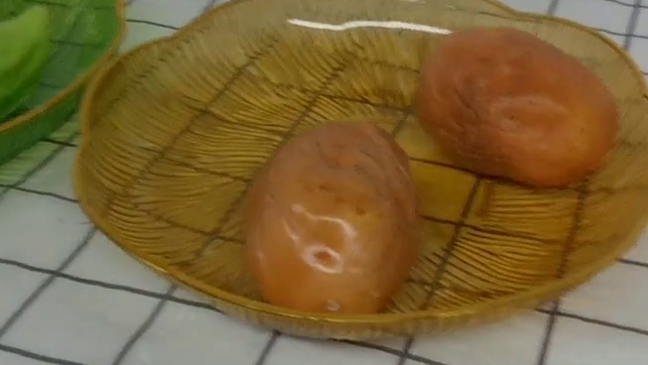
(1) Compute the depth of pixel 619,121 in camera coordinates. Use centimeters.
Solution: 41.3cm
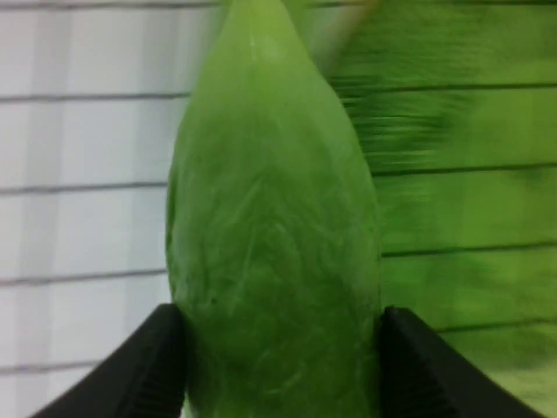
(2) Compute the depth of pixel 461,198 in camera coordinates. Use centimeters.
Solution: 25.0cm
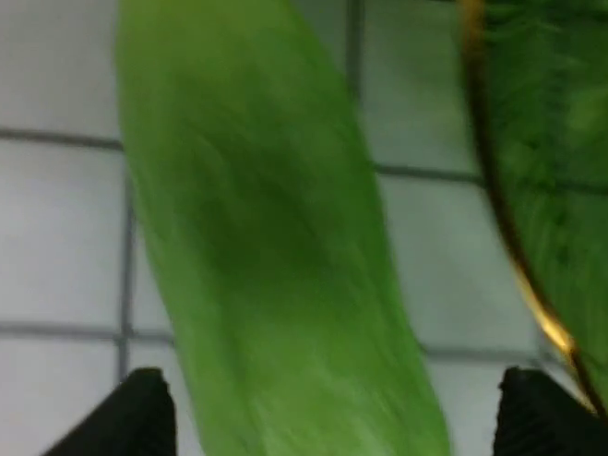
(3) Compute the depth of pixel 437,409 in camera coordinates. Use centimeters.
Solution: 15.3cm
